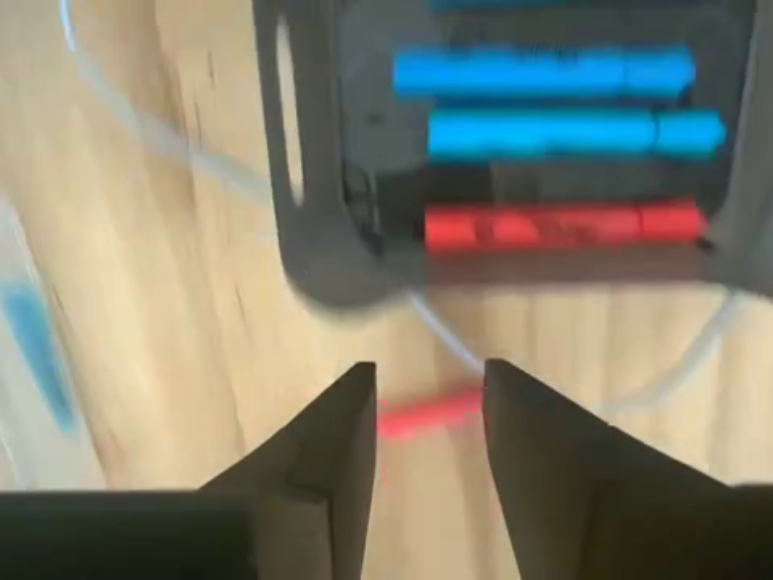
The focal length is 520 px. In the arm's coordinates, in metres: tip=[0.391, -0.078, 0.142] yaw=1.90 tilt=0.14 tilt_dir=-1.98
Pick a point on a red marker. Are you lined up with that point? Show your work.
Red marker: at (425, 414)
Spot straight below the gripper: (437, 270)
Error right in the image ≈ -0.003 m
Error up in the image ≈ -0.087 m
Image right, in the arm's axes = (cos(yaw), sin(yaw)) = (cos(1.90), sin(1.90)) = (-0.323, 0.946)
Image up, in the arm's axes = (-sin(yaw), cos(yaw)) = (-0.946, -0.323)
Move = error right × image right + error up × image up = -0.003 × (-0.323, 0.946) + (-0.087) × (-0.946, -0.323) = (0.083, 0.025) m
Goal = tip + move = (0.391, -0.078) + (0.083, 0.025) = (0.474, -0.053) m
Length of the move = √(0.083² + 0.025²) = 0.087 m
Lined up (within 0.02 m)? 0.087 ≥ 0.02, so no
